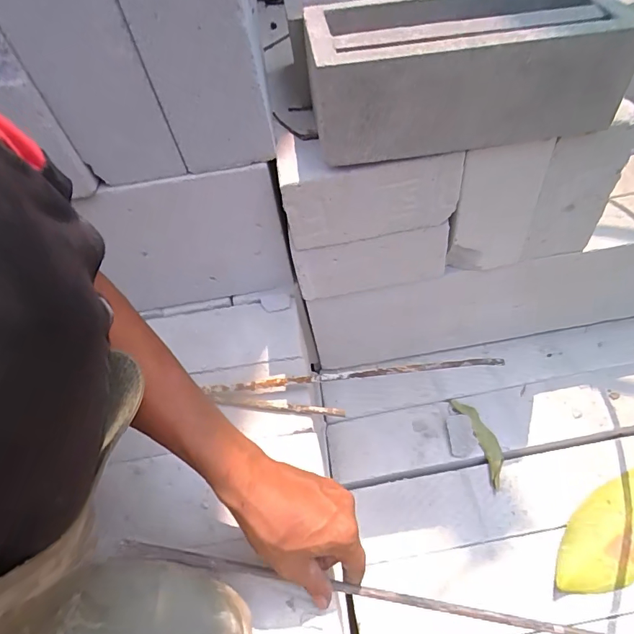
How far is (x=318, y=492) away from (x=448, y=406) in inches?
15.13

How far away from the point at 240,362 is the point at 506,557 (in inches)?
16.60

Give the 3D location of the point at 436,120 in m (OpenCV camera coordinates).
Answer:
(0.114, -0.187, 0.394)

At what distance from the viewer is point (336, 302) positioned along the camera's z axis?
1.967 ft

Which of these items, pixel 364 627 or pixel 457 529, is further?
pixel 457 529

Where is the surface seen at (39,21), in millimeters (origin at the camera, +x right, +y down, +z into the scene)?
(-221, -236, 338)

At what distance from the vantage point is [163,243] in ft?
1.695

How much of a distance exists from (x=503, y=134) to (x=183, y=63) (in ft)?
1.016

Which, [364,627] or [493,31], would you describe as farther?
[364,627]

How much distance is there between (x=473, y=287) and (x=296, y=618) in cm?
45.1

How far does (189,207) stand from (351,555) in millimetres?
387

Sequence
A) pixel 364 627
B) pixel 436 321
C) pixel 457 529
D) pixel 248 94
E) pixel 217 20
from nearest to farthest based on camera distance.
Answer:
1. pixel 217 20
2. pixel 248 94
3. pixel 364 627
4. pixel 457 529
5. pixel 436 321

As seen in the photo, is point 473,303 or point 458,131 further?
point 473,303

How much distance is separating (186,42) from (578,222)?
1.612 ft

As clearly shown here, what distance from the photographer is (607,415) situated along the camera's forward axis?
0.642 m

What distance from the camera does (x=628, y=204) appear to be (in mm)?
616

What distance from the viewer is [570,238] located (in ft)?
1.814

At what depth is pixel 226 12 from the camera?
13.20 inches

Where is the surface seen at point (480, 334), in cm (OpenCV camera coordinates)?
(27.2, 2.8, 70.8)

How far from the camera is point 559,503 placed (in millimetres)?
588

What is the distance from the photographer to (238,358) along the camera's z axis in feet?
1.817

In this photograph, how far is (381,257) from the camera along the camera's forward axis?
0.540m

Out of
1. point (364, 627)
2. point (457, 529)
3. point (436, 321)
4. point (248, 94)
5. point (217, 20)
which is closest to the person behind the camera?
point (217, 20)
